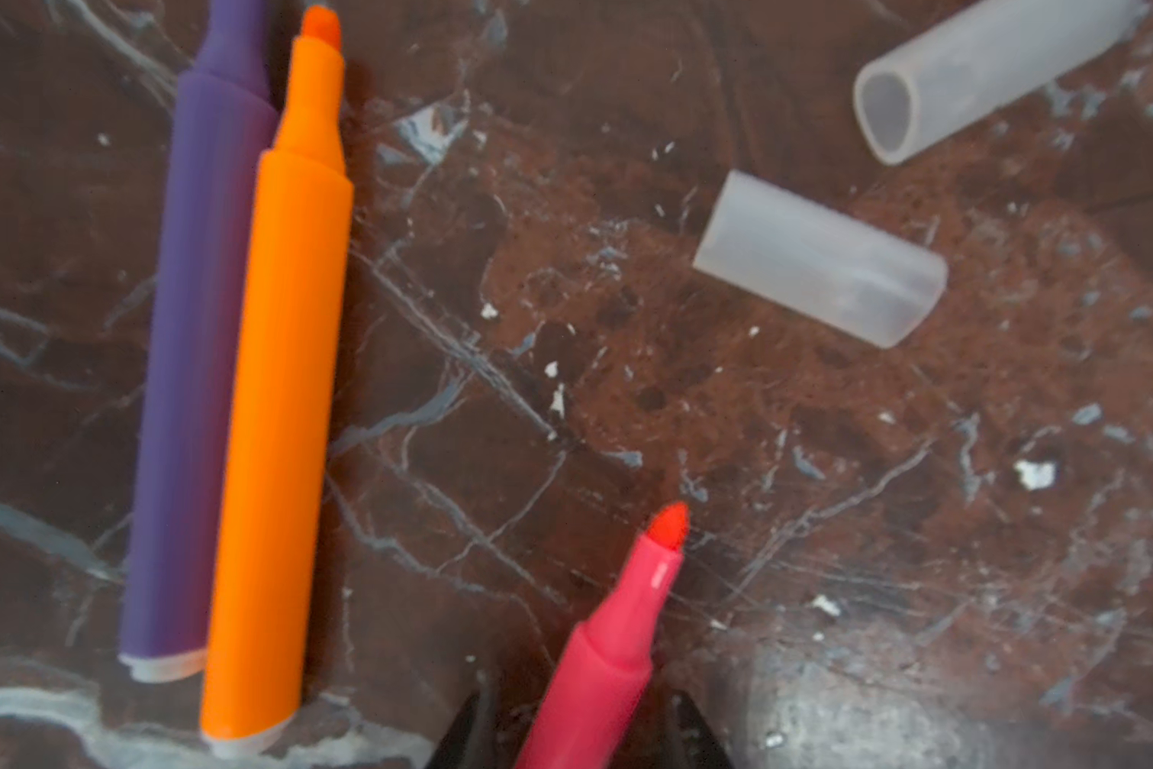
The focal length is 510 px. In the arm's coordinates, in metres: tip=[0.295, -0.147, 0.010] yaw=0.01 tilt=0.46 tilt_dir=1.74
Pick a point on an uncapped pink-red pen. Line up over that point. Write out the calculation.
Uncapped pink-red pen: at (593, 688)
Spot straight below the gripper: (574, 726)
Error right in the image ≈ 0.004 m
Error up in the image ≈ 0.012 m
Image right, in the arm's axes = (cos(yaw), sin(yaw)) = (cos(0.01), sin(0.01)) = (1.000, 0.010)
Image up, in the arm's axes = (-sin(yaw), cos(yaw)) = (-0.010, 1.000)
Move = error right × image right + error up × image up = 0.004 × (1.000, 0.010) + 0.012 × (-0.010, 1.000) = (0.004, 0.012) m
New position = tip + move = (0.295, -0.147) + (0.004, 0.012) = (0.299, -0.135) m
Distance to move = √(0.004² + 0.012²) = 0.013 m
Already lined up (within 0.02 m)? 0.013 < 0.02, so yes
